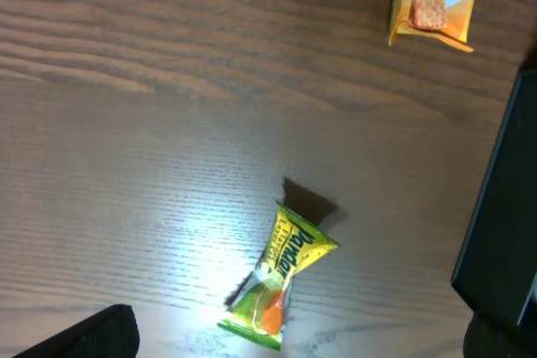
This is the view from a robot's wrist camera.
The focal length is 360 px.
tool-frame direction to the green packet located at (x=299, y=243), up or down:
Down.
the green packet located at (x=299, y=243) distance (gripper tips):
16.4cm.
